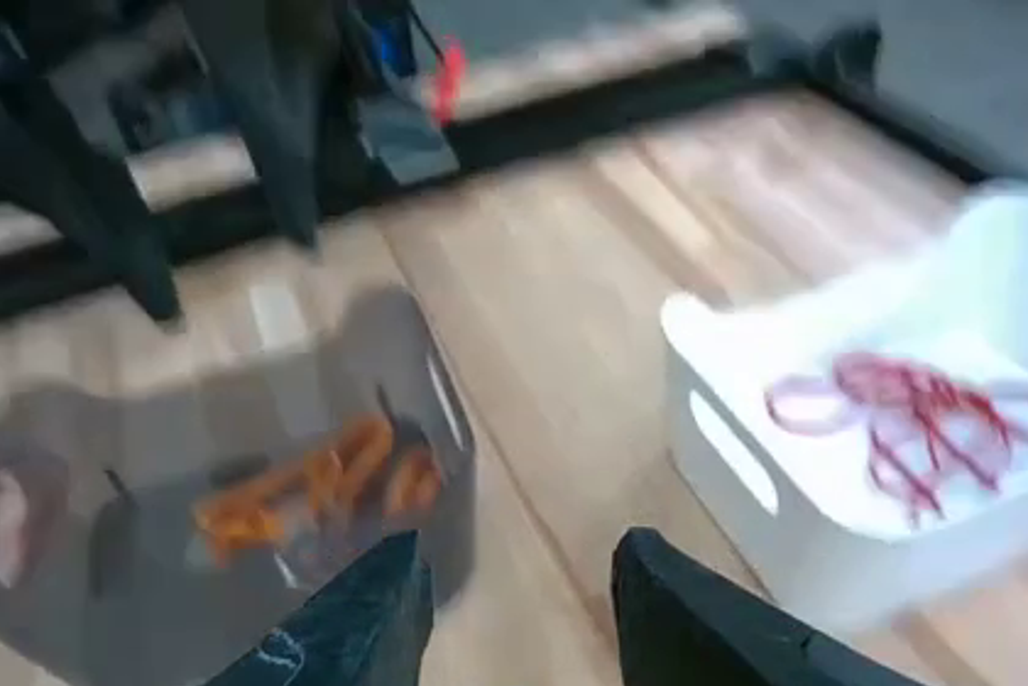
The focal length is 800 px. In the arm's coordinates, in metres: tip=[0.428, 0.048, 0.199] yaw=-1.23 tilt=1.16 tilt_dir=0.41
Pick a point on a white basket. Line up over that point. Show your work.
White basket: pixel (975, 307)
Where the gripper would land: below the picture
Offset right in the picture ≈ 0.221 m
Offset up in the picture ≈ 0.262 m
Picture right, in the arm's axes = (cos(yaw), sin(yaw)) = (cos(-1.23), sin(-1.23)) = (0.334, -0.942)
Picture up, in the arm's axes = (-sin(yaw), cos(yaw)) = (0.942, 0.334)
Move = offset right · picture right + offset up · picture up = 0.221 · (0.334, -0.942) + 0.262 · (0.942, 0.334) = (0.321, -0.121) m
New position = tip + move = (0.428, 0.048) + (0.321, -0.121) = (0.749, -0.073) m
Length of the move = √(0.321² + (-0.121)²) = 0.343 m
Already lined up (within 0.02 m)? 0.343 ≥ 0.02, so no
